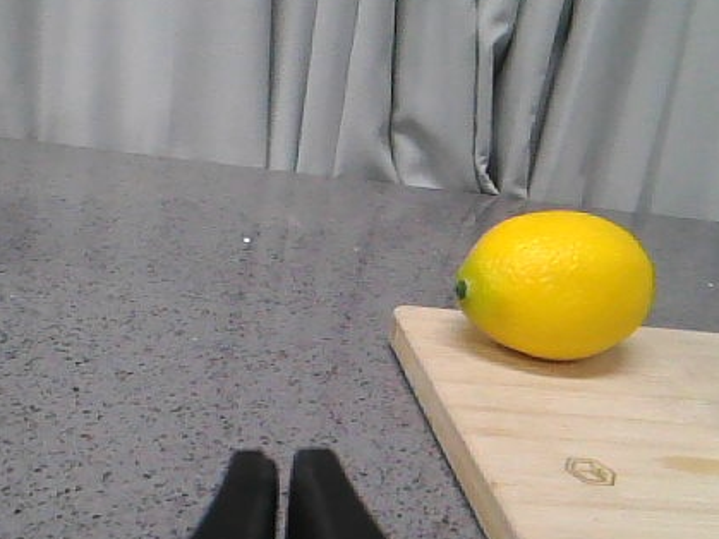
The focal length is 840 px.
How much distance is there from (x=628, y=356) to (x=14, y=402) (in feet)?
0.900

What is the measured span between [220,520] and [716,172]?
31.66 inches

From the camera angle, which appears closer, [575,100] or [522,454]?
[522,454]

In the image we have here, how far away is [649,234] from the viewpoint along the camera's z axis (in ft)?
2.341

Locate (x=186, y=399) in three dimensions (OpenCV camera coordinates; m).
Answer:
(-0.070, 0.053, 0.339)

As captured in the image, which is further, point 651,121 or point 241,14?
point 651,121

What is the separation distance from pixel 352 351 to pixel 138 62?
1.307 feet

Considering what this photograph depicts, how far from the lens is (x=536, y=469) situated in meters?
0.299

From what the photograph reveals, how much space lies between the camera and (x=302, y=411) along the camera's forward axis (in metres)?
0.347

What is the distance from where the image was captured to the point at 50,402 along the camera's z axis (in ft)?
1.046

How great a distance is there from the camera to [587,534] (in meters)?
0.268

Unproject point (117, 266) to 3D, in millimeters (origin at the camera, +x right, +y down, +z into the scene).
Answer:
(-135, -1, 462)

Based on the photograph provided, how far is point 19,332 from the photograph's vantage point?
1.209 feet

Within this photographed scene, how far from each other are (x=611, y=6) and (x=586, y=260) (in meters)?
0.426

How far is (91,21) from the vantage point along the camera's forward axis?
0.682m

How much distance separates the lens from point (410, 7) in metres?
0.703

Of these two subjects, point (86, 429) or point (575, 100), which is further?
point (575, 100)

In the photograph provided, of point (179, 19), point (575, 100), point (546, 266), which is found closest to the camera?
point (546, 266)

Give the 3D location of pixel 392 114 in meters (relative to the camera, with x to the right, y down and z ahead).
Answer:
(0.028, -0.135, 0.739)

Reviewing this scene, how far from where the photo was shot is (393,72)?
0.726 m

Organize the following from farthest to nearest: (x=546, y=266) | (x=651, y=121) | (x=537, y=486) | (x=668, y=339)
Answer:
1. (x=651, y=121)
2. (x=668, y=339)
3. (x=546, y=266)
4. (x=537, y=486)

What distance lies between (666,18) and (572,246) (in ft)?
1.582

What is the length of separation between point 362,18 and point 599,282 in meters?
0.395
